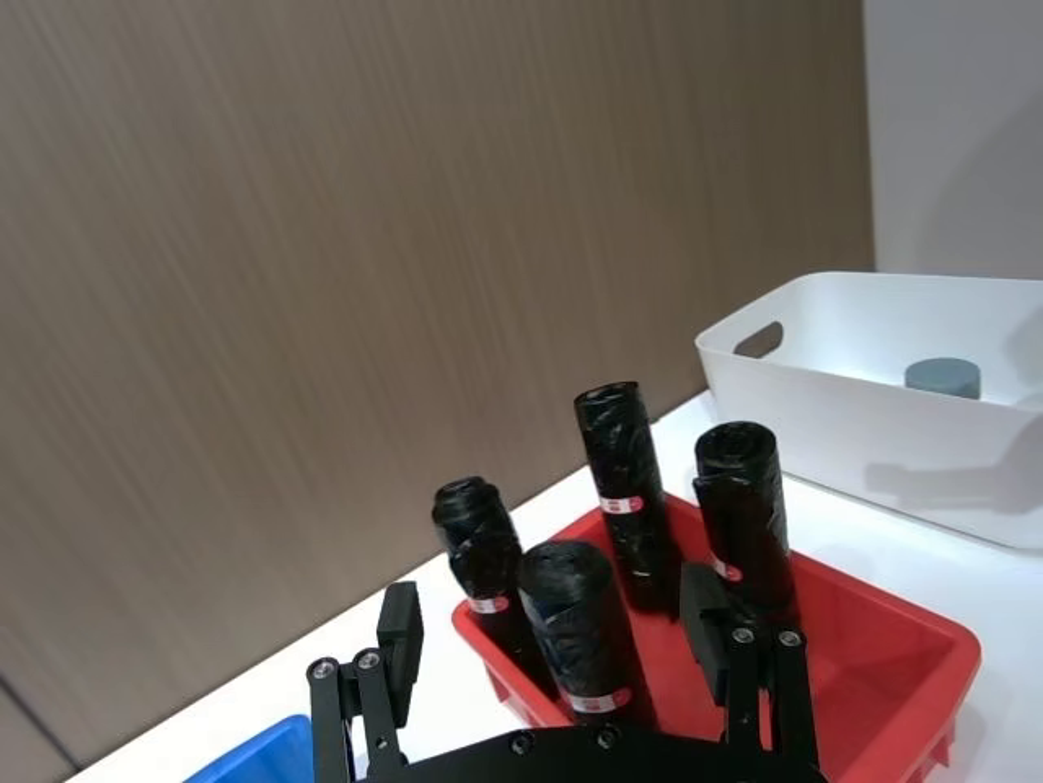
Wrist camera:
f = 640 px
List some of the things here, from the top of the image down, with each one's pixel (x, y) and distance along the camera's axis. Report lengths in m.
white plastic bin: [820, 359], 0.681 m
black plastic bag roll: [611, 420], 0.413 m
black plastic bag roll: [737, 486], 0.321 m
black plastic bag roll: [478, 535], 0.364 m
black plastic bag roll: [569, 594], 0.275 m
red plastic tray: [890, 676], 0.346 m

